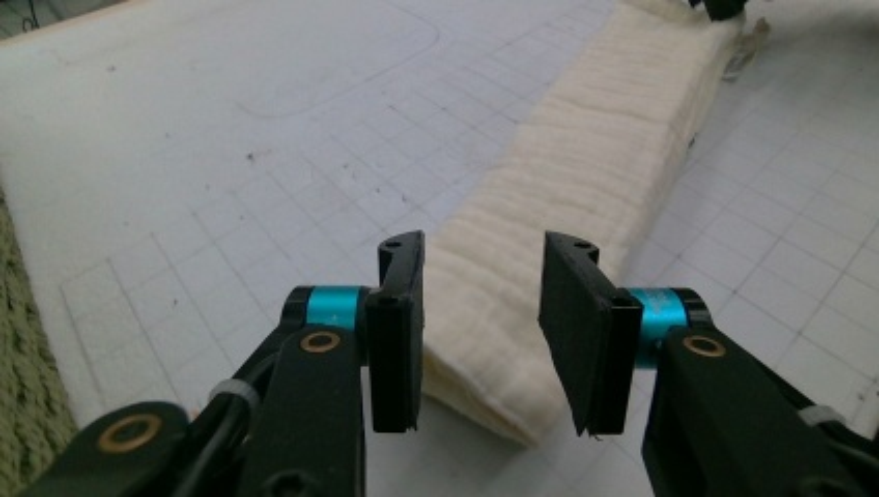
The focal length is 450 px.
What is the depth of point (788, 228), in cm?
19.1
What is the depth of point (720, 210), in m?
0.199
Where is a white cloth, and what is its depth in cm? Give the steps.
Location: (581, 179)
Edge pixels: (496, 166), (640, 236)
Size in pixels = sqrt((640 - 496)^2 + (236 - 166)^2) = 160 px
Actual size ≈ 6.7 cm
Depth = focal length * actual size / size in pixels = 450 * 6.7 / 160 = 18.8 cm
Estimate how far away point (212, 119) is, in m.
0.257
